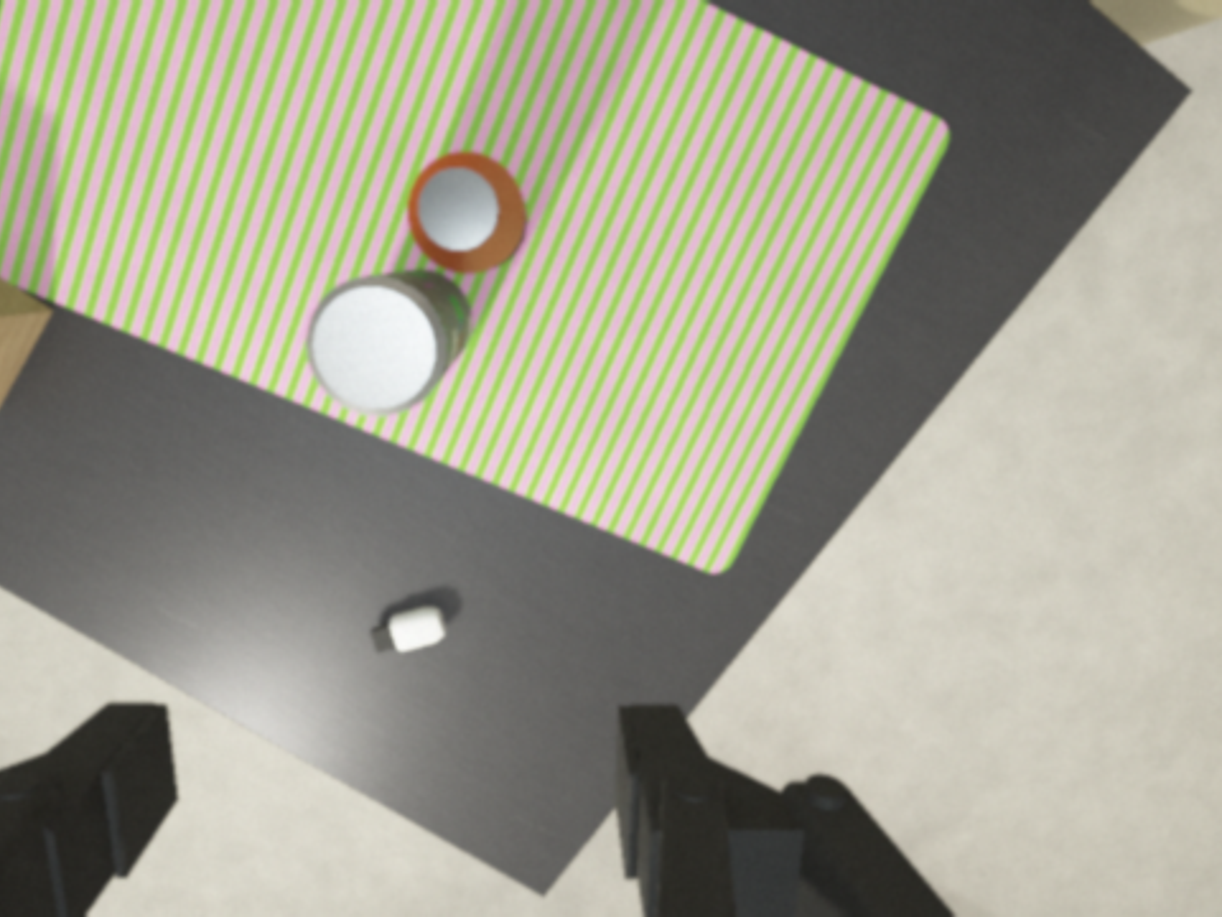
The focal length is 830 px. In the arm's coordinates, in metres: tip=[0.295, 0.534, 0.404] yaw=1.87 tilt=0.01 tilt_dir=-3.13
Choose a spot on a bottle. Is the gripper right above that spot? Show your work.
Bottle: at (467, 212)
Going straight down, the gripper lands at: (503, 383)
Error right in the picture ≈ -0.008 m
Error up in the picture ≈ 0.083 m
Picture right, in the arm's axes = (cos(yaw), sin(yaw)) = (cos(1.87), sin(1.87)) = (-0.295, 0.956)
Picture up, in the arm's axes = (-sin(yaw), cos(yaw)) = (-0.956, -0.295)
Move = error right × picture right + error up × picture up = -0.008 × (-0.295, 0.956) + 0.083 × (-0.956, -0.295) = (-0.077, -0.032) m
Goal = tip + move = (0.295, 0.534) + (-0.077, -0.032) = (0.218, 0.502) m
Distance to move = √((-0.077)² + (-0.032)²) = 0.083 m
Lined up (within 0.02 m)? 0.083 ≥ 0.02, so no
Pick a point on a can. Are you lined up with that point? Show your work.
Can: at (388, 340)
Going straight down, the gripper lands at: (503, 383)
Error right in the picture ≈ -0.036 m
Error up in the picture ≈ 0.036 m
Picture right, in the arm's axes = (cos(yaw), sin(yaw)) = (cos(1.87), sin(1.87)) = (-0.295, 0.956)
Picture up, in the arm's axes = (-sin(yaw), cos(yaw)) = (-0.956, -0.295)
Move = error right × picture right + error up × picture up = -0.036 × (-0.295, 0.956) + 0.036 × (-0.956, -0.295) = (-0.024, -0.045) m
Goal = tip + move = (0.295, 0.534) + (-0.024, -0.045) = (0.271, 0.489) m
Distance to move = √((-0.024)² + (-0.045)²) = 0.051 m
Lined up (within 0.02 m)? 0.051 ≥ 0.02, so no
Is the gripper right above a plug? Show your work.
Plug: at (408, 630)
Going straight down, the gripper lands at: (503, 383)
Error right in the picture ≈ -0.052 m
Error up in the picture ≈ -0.139 m
Picture right, in the arm's axes = (cos(yaw), sin(yaw)) = (cos(1.87), sin(1.87)) = (-0.295, 0.956)
Picture up, in the arm's axes = (-sin(yaw), cos(yaw)) = (-0.956, -0.295)
Move = error right × picture right + error up × picture up = -0.052 × (-0.295, 0.956) + (-0.139) × (-0.956, -0.295) = (0.148, -0.009) m
Goal = tip + move = (0.295, 0.534) + (0.148, -0.009) = (0.443, 0.525) m
Distance to move = √(0.148² + (-0.009)²) = 0.148 m
Lined up (within 0.02 m)? 0.148 ≥ 0.02, so no
